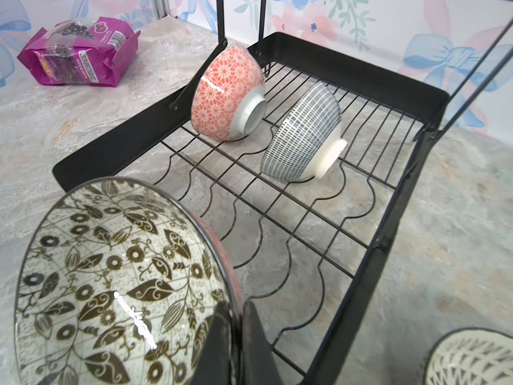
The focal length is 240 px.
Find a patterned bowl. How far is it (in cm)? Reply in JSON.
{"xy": [305, 148], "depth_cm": 23.5}
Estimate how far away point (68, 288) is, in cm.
13.7
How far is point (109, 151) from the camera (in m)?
0.27
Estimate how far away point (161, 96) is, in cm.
43.2
